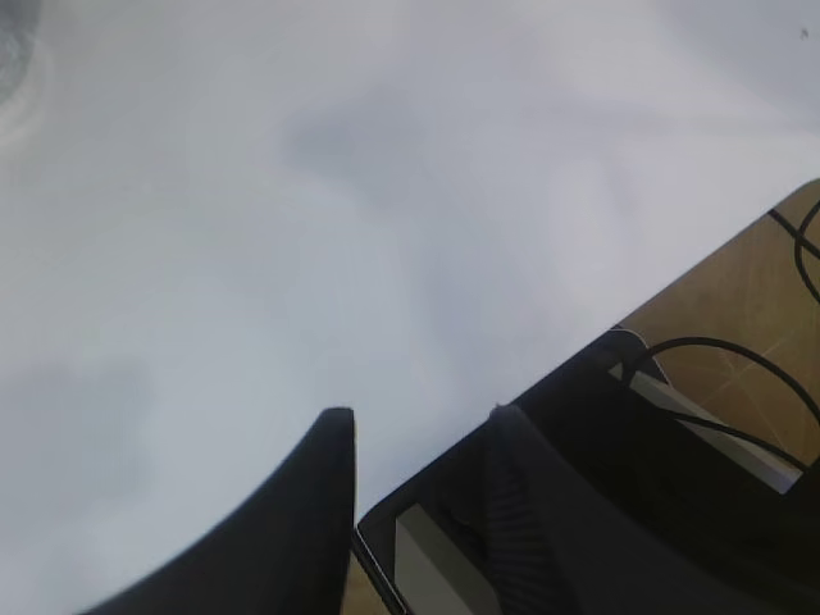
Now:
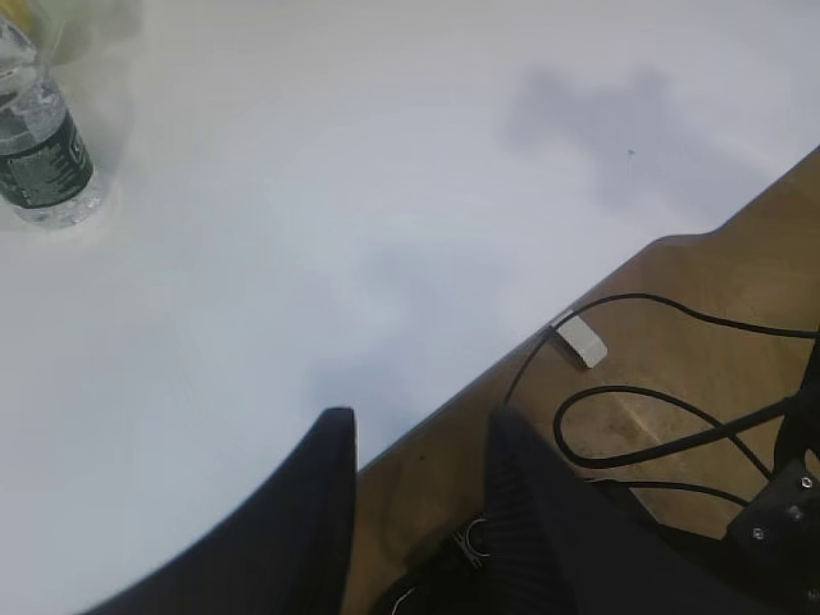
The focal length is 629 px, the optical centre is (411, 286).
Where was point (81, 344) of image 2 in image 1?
[11, 313]
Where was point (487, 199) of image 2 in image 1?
[586, 106]
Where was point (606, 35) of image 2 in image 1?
out of view
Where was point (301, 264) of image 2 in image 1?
[316, 202]
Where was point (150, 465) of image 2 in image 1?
[119, 486]
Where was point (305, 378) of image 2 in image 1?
[318, 374]
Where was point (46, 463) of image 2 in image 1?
out of view
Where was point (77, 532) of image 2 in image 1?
[34, 568]
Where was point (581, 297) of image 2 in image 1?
[690, 269]
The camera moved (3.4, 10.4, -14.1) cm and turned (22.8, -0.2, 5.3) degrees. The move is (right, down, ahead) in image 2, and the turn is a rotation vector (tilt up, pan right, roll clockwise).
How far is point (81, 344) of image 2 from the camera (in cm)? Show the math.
Same point in image 1: (11, 313)
Lens distortion: small
Corrected for the turn = (11, 313) rotated by (-22.8, 0.2, -5.3) degrees = (-16, 626)
Disparity in y = 626 − 344 = 282 px
Pixels from centre = 626 − 286 = 340 px
Depth = (focal length × move down − pixels from centre × move ahead) ÷ disparity = (629 × 10.4 − 340 × (-14.1)) ÷ 282 = (6541.6 − (-4794)) ÷ 282 = 11335.6 ÷ 282 = 40.2 cm
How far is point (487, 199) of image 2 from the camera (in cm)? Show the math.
Same point in image 1: (586, 106)
Lens distortion: small
Corrected for the turn = (586, 106) rotated by (-22.8, 0.2, -5.3) degrees = (577, 346)
Disparity in y = 346 − 199 = 147 px
Pixels from centre = 346 − 286 = 60 px
Depth = (focal length × move down − pixels from centre × move ahead) ÷ disparity = (629 × 10.4 − 60 × (-14.1)) ÷ 147 = (6541.6 − (-846)) ÷ 147 = 7387.6 ÷ 147 = 50.3 cm
